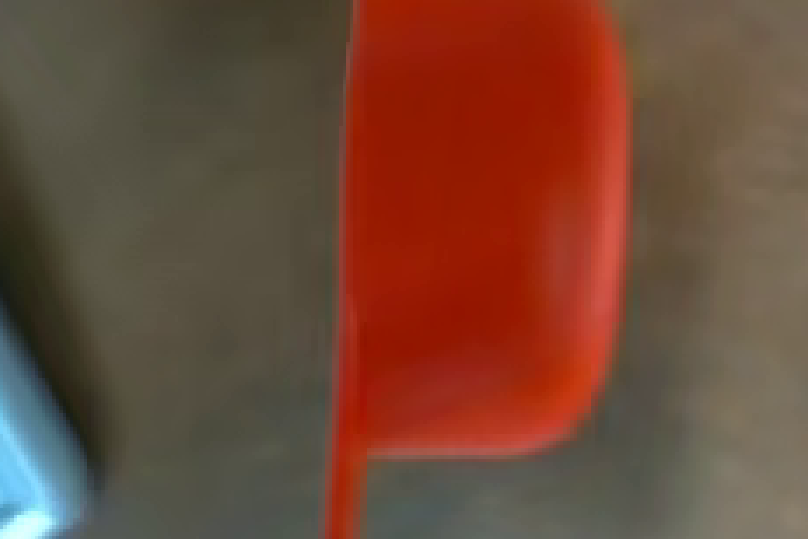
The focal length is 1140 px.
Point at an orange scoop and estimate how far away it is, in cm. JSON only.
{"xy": [487, 117], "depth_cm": 11.1}
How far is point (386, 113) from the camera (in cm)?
11.0
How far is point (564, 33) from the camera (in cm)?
11.6
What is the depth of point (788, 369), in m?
0.149
